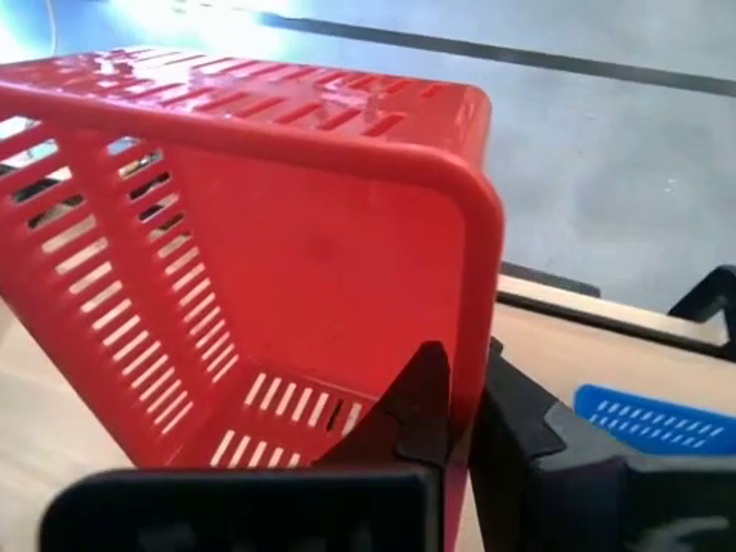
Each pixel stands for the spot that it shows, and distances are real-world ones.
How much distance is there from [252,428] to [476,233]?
0.16m

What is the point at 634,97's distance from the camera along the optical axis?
1.58 metres

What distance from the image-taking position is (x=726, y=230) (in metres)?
1.31

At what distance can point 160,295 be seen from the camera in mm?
182

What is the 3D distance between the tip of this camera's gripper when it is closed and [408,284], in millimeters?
63

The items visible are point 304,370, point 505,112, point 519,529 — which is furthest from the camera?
point 505,112

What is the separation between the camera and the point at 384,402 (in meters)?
0.07

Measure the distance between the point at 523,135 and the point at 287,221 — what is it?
1.55 metres

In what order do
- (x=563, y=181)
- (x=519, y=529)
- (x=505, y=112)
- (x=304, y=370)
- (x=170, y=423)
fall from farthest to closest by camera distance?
(x=505, y=112) > (x=563, y=181) > (x=304, y=370) > (x=170, y=423) > (x=519, y=529)

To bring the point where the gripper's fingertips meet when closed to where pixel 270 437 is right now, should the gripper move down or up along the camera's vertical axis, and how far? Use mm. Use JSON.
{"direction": "down", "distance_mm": 43}

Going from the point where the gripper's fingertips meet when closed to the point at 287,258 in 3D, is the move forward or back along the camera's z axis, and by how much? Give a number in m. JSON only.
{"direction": "forward", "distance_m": 0.074}

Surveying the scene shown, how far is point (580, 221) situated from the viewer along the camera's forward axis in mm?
1389

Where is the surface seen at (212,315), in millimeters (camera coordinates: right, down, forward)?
(-62, 16, 203)

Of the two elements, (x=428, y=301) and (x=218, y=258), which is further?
(x=218, y=258)

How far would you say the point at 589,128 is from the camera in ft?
5.06

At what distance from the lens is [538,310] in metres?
0.40

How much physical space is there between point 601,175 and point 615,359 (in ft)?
4.12

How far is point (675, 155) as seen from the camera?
1.45 metres

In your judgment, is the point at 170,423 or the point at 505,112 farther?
the point at 505,112

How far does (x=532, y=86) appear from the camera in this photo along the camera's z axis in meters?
1.65

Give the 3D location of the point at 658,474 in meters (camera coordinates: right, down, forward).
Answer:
(0.021, 0.014, 0.035)

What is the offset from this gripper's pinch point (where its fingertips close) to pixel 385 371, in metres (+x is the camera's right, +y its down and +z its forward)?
(-0.011, 0.019, 0.088)

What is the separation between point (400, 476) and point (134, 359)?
0.16m

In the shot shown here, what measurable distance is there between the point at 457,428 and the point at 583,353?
12.83 inches

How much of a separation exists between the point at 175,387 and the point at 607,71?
1.87m

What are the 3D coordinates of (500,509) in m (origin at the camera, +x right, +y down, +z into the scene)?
(0.019, 0.034, 0.071)

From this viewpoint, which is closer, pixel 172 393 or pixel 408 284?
pixel 408 284
